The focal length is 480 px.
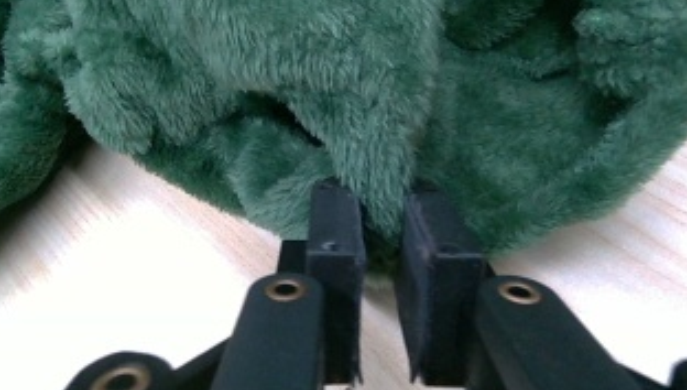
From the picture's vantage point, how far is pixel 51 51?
131 millimetres

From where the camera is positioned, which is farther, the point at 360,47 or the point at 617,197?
the point at 617,197

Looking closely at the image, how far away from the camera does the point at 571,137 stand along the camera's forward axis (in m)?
0.133

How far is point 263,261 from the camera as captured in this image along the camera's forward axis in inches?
5.69

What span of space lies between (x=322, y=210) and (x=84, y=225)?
0.107 meters

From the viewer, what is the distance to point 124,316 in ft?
0.457

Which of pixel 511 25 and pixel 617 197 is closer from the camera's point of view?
pixel 617 197

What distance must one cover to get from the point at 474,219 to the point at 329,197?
46 millimetres

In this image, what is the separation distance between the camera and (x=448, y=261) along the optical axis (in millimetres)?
74

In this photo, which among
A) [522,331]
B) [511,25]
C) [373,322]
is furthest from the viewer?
[511,25]

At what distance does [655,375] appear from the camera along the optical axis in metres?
0.121

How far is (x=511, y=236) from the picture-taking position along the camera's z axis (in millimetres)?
116

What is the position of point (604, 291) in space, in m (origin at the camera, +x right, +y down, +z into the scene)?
(0.070, 0.026, 0.133)

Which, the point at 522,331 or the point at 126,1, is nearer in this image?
the point at 522,331

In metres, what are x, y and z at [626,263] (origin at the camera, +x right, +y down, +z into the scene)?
(0.078, 0.019, 0.136)

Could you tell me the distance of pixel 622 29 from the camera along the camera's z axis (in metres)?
0.126

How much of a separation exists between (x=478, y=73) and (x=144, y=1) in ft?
0.350

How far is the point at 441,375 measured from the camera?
3.18 inches

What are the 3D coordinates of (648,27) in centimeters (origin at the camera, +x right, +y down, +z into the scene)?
(7.8, -4.3, 12.3)

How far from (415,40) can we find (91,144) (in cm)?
13.8

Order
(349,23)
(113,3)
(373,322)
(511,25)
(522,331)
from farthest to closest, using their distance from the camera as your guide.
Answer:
(511,25) → (373,322) → (113,3) → (349,23) → (522,331)

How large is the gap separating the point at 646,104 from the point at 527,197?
0.126ft

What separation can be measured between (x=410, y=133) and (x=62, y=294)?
12.0 centimetres
